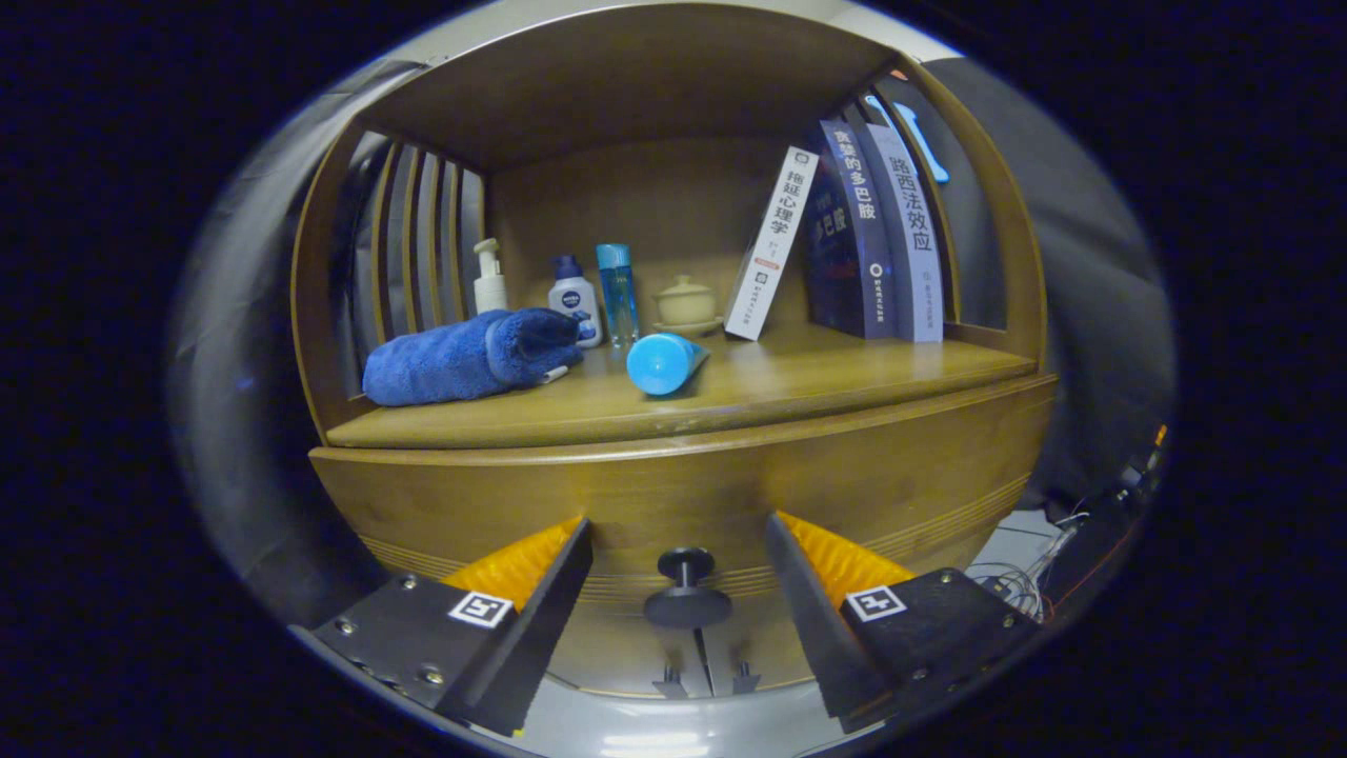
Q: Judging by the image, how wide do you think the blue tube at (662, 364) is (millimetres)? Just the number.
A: 36
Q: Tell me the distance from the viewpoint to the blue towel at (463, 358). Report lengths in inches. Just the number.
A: 7.9
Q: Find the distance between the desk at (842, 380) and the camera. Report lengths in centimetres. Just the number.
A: 17.0
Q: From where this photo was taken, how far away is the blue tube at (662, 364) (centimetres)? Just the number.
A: 16.9
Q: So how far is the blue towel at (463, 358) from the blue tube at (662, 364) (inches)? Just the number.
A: 5.6
